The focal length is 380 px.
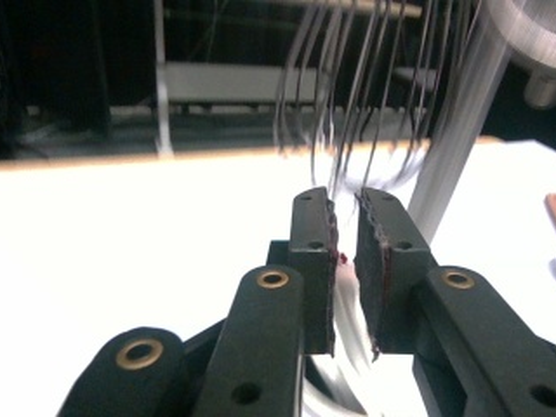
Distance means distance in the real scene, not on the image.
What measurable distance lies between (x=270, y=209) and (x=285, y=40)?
1.60m

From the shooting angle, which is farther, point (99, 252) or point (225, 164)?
point (225, 164)

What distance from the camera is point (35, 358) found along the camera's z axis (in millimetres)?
215

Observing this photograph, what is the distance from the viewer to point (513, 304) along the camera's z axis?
11.25 inches

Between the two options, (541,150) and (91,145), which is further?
(91,145)

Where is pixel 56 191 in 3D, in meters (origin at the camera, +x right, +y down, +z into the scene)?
(-0.193, -0.015, 0.345)

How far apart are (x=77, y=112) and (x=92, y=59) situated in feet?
0.93

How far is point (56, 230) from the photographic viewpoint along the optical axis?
0.30 meters

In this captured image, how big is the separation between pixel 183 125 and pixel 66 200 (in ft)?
5.53

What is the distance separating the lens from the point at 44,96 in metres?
1.68

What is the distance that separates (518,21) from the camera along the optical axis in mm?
141

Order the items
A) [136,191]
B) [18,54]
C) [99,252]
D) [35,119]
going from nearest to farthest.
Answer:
[99,252] < [136,191] < [18,54] < [35,119]

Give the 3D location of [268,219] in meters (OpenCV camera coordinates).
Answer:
(-0.008, 0.010, 0.345)

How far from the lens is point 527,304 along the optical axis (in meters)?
0.29

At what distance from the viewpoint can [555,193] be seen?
430 millimetres

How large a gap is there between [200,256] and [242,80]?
1.46 m

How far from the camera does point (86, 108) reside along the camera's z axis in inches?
61.24

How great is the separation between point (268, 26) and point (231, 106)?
57.6 cm

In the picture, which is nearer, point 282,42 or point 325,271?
point 325,271

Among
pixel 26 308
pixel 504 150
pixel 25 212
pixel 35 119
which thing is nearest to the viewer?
pixel 26 308

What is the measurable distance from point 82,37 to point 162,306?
1.45 meters

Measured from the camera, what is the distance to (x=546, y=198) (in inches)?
17.23

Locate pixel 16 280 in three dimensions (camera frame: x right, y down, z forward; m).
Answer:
(-0.170, 0.047, 0.258)
